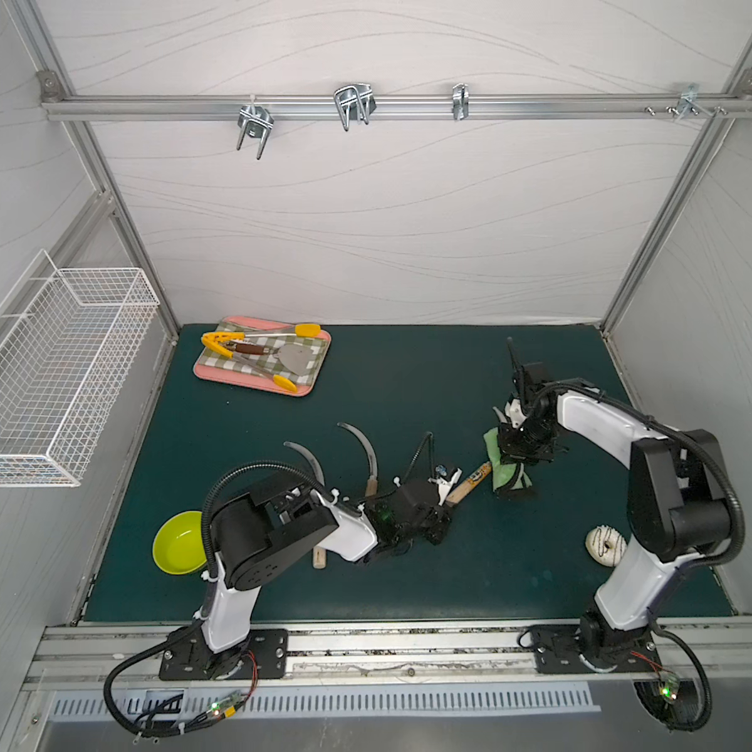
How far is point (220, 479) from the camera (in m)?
0.492
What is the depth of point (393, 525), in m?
0.723
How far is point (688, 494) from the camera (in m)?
0.519
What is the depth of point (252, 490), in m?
0.524
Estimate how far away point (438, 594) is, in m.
0.821
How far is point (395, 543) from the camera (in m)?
0.723
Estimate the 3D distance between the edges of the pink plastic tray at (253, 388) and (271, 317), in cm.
22.3
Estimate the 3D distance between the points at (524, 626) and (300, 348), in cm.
77.2
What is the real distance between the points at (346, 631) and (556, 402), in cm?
52.0
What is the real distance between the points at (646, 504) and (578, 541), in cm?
40.4
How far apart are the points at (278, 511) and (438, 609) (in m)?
0.414
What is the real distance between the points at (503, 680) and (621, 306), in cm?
92.4
